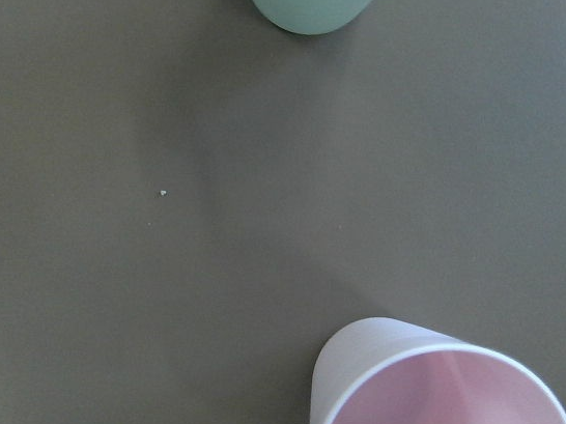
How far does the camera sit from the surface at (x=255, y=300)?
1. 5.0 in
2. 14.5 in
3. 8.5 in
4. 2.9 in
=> 3
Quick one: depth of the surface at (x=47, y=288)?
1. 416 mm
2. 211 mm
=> 2
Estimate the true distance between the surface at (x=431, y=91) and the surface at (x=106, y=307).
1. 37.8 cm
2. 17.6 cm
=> 2
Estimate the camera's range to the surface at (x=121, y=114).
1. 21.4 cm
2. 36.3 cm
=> 1
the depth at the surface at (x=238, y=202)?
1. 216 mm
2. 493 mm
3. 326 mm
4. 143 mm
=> 1
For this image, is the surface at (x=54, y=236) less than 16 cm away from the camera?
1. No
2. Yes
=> 1
